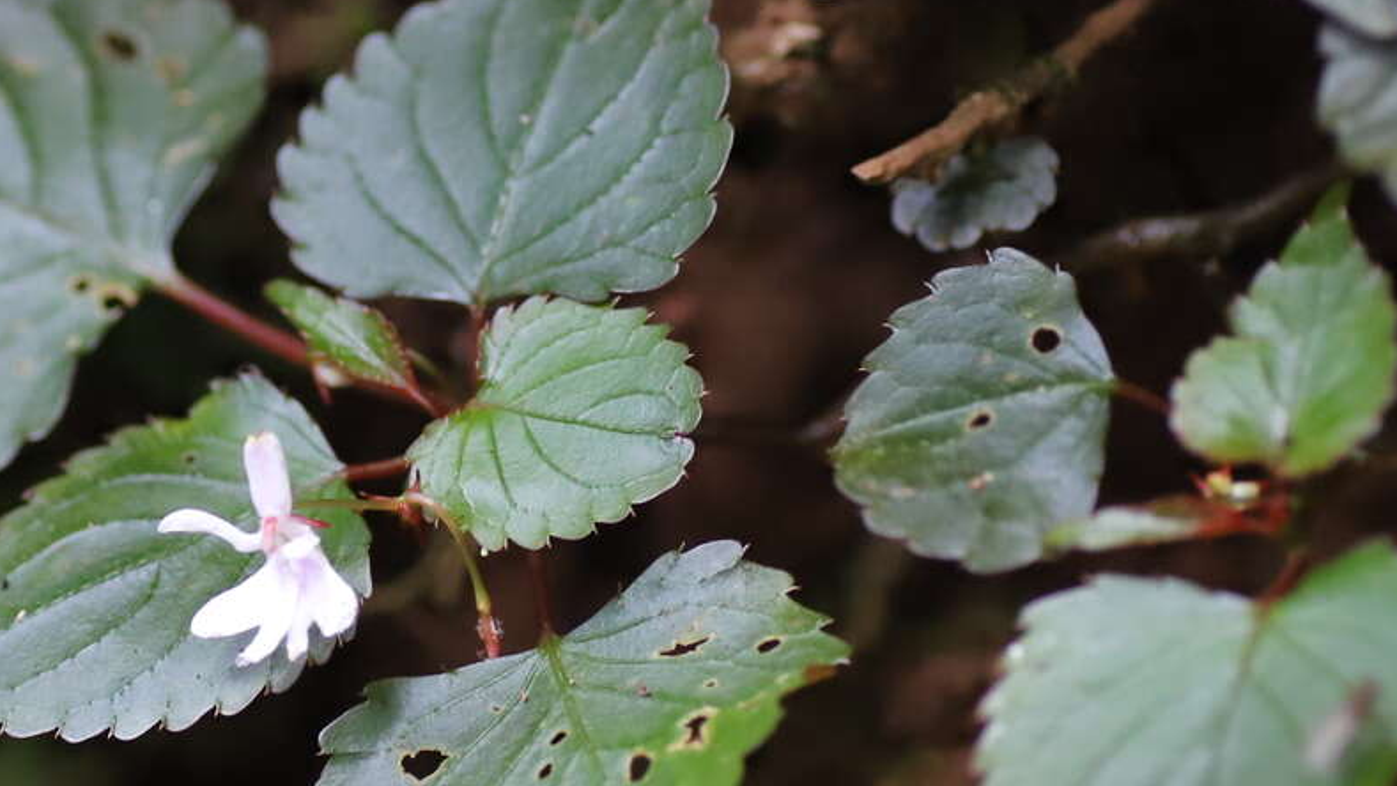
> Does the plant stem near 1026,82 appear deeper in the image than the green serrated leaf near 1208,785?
Yes.
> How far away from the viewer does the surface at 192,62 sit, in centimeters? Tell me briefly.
Its depth is about 23.6cm.
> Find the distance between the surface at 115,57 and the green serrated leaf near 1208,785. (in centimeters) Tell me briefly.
About 10.9cm, straight-line.
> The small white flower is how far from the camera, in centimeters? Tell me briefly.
19.7cm, roughly.
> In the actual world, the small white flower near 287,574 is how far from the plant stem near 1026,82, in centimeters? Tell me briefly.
~6.5cm
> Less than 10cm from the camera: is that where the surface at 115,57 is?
No.
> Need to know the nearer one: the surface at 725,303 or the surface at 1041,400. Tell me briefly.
The surface at 1041,400.
